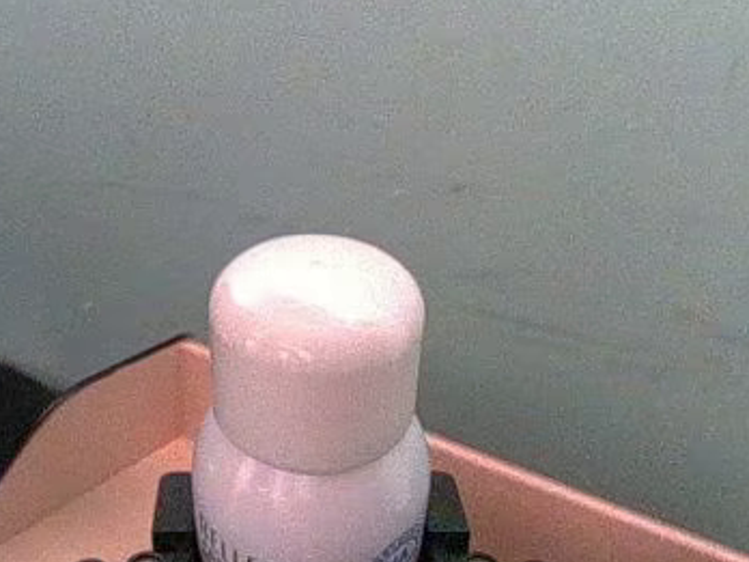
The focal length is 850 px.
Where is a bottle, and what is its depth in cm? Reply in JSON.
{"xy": [308, 459], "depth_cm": 12.4}
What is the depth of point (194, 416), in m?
0.43
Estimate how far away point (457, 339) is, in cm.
42.7
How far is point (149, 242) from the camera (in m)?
0.56
